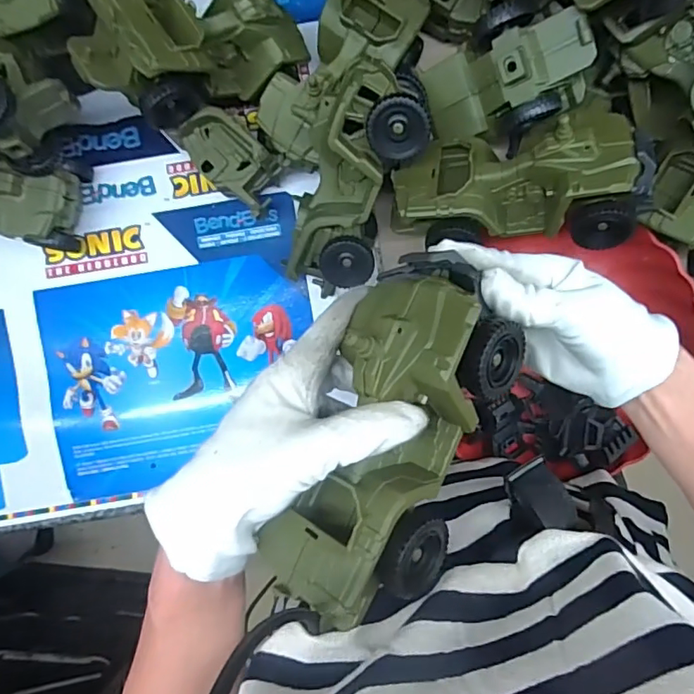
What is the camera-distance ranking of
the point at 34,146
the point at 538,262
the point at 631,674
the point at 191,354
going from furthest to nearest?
the point at 191,354 → the point at 34,146 → the point at 538,262 → the point at 631,674

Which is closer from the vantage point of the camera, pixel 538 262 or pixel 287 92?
pixel 538 262

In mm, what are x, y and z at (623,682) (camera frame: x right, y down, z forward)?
(103, 125, 189)

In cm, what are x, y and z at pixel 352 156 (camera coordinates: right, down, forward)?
(0.5, -13.6, 39.7)

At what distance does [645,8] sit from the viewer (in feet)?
1.168

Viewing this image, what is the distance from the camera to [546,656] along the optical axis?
8.65 inches

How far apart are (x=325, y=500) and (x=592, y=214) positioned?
280 mm

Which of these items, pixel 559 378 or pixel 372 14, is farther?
pixel 372 14

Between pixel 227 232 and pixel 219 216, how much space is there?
17 millimetres

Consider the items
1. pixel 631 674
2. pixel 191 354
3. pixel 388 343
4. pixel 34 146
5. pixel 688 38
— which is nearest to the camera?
pixel 631 674

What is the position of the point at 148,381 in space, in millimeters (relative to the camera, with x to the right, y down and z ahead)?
(-187, 34, 529)

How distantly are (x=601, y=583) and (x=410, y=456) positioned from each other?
0.114m

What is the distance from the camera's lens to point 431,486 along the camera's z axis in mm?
272

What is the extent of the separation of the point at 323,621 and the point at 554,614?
0.393ft

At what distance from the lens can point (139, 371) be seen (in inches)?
20.94

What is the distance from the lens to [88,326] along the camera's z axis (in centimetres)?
54.3

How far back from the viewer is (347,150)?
39.6cm

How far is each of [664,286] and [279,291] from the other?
34.2cm

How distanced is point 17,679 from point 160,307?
0.676 meters

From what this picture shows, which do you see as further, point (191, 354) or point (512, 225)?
point (191, 354)

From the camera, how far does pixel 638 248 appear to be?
0.437 meters

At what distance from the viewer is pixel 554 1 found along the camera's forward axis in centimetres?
41.1

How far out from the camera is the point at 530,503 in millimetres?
318
